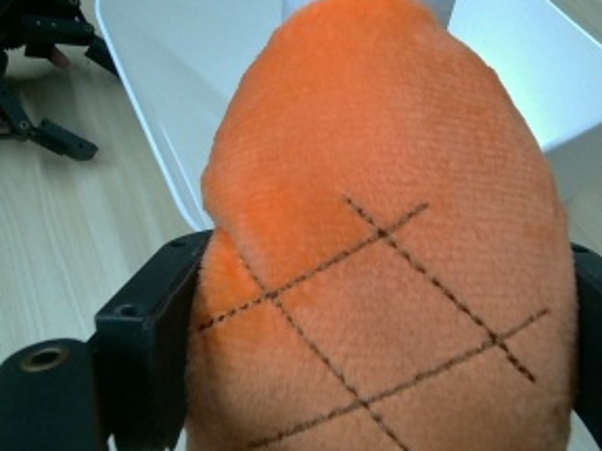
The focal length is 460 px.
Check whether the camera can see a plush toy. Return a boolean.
True
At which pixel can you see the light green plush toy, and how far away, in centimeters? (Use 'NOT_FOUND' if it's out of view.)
NOT_FOUND
